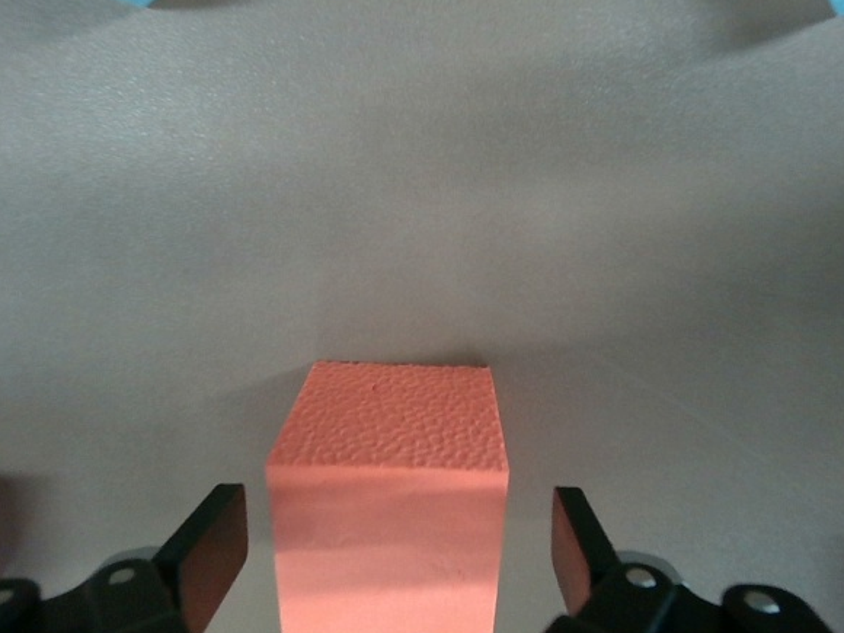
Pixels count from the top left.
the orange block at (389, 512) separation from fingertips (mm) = 28
